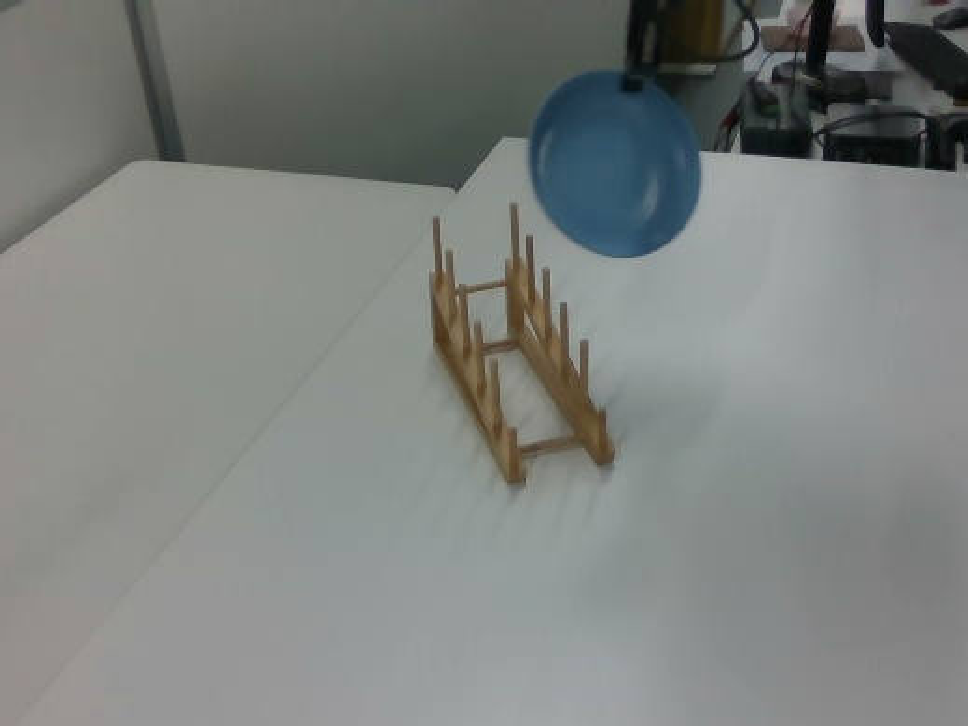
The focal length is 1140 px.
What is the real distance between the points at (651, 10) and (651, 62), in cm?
4.8
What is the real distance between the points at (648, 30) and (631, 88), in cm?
10.1
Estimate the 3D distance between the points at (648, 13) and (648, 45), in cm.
3.0
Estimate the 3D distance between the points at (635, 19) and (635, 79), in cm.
8.0
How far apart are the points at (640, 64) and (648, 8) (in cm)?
5.2
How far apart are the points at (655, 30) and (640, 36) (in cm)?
1.5
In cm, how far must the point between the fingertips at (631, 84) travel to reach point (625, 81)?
1.7
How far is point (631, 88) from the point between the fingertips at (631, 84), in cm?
1.7
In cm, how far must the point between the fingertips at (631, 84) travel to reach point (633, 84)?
1.8
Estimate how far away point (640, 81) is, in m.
1.177
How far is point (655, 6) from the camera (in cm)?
106.5
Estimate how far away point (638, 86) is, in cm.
118.4
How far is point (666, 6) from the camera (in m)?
1.066
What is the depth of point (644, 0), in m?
1.063
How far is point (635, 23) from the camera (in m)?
1.108
